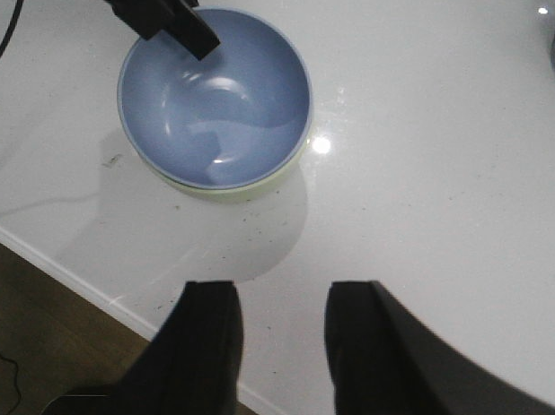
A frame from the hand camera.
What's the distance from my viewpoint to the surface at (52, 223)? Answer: 35.4 cm.
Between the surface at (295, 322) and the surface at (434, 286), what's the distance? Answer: 10.5 cm.
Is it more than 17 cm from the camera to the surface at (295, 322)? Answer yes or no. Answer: Yes.
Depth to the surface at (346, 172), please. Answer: 36.7 cm.
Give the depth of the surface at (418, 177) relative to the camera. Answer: 36.3 cm.
